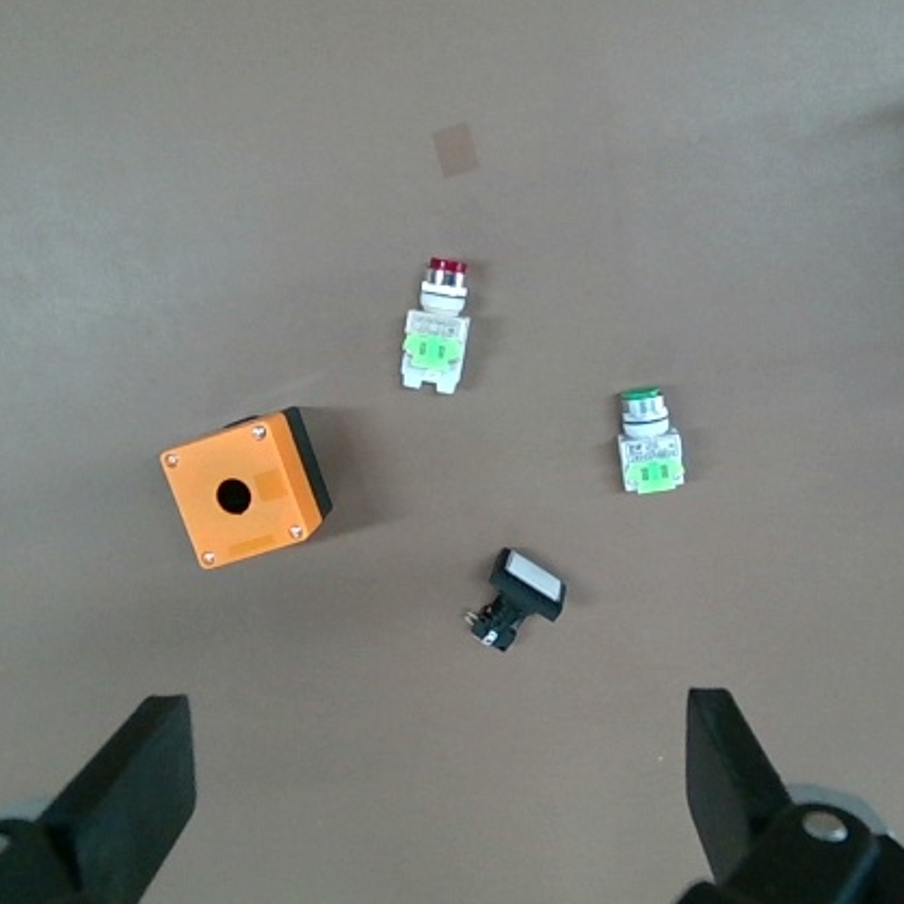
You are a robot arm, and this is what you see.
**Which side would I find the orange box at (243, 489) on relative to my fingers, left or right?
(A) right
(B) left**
B

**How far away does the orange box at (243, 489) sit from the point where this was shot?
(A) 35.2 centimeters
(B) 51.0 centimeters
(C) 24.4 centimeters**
B

